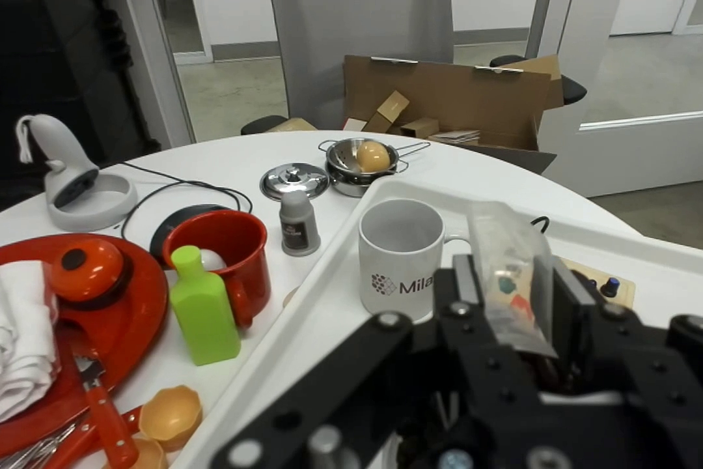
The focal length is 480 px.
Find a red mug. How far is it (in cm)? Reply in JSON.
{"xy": [226, 232], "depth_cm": 48.4}
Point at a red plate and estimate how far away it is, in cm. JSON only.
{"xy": [122, 326], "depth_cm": 46.9}
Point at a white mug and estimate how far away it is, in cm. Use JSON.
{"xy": [403, 236], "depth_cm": 50.2}
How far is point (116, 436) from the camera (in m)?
0.35
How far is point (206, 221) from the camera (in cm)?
47.6
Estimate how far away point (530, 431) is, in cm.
7.7
